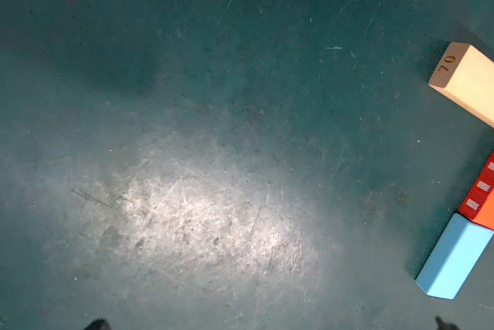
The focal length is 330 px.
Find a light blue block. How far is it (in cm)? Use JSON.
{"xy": [465, 238], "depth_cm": 21.9}
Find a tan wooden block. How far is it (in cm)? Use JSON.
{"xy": [469, 79], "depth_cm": 17.7}
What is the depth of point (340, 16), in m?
0.16
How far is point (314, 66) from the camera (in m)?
0.17
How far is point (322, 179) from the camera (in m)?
0.19
